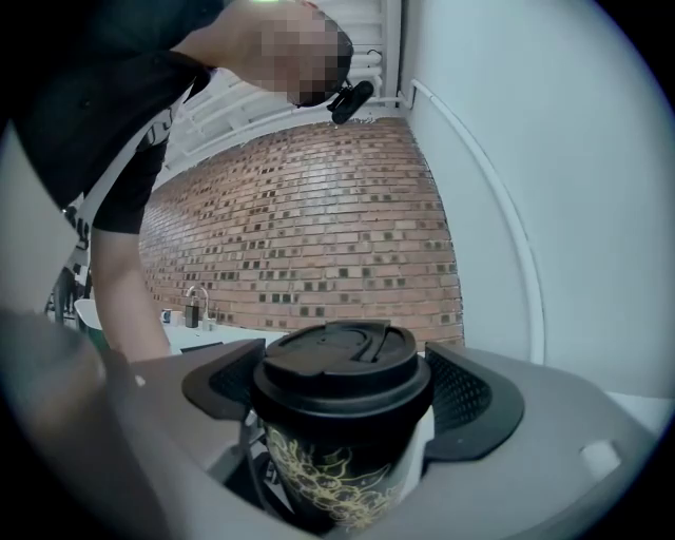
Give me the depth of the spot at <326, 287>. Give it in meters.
around 0.754 meters
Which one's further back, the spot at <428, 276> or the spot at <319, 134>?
the spot at <319, 134>
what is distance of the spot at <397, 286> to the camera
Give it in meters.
around 0.714 meters
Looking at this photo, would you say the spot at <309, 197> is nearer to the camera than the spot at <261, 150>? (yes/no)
yes
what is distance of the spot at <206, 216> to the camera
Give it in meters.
around 1.001 meters
